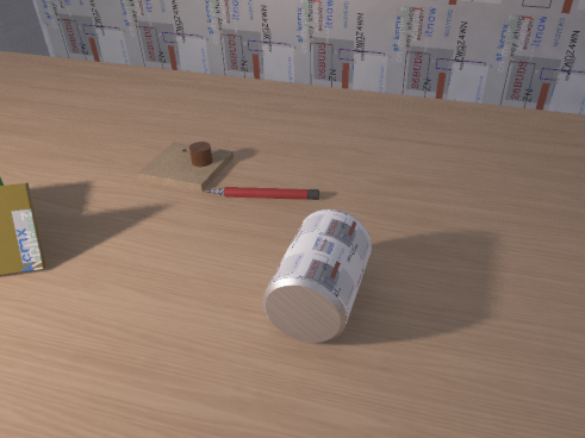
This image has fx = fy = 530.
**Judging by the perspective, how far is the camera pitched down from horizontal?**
35°

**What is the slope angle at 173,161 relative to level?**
0°

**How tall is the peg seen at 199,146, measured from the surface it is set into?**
0.9 inches

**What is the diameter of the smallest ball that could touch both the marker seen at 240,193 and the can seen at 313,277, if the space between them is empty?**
4.5 inches

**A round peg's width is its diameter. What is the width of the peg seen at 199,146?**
1.1 inches

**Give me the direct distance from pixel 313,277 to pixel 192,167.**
13.2 inches

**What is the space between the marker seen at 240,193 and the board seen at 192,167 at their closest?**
0.4 inches

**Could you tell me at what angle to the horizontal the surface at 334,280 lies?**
38°

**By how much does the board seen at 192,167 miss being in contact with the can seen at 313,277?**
7.4 inches

